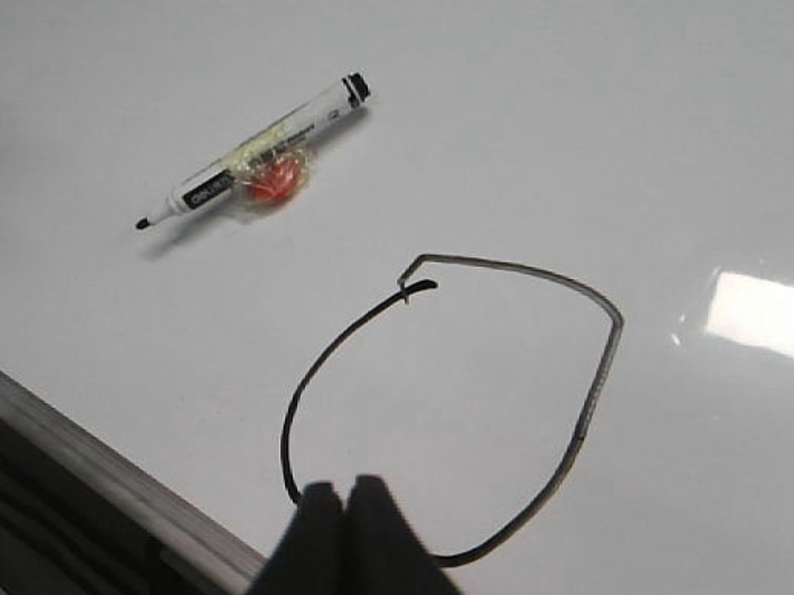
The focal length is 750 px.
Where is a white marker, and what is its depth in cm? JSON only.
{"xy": [345, 95], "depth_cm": 37.1}
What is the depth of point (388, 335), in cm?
33.3
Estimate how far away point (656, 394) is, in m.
0.278
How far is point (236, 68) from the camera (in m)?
0.438
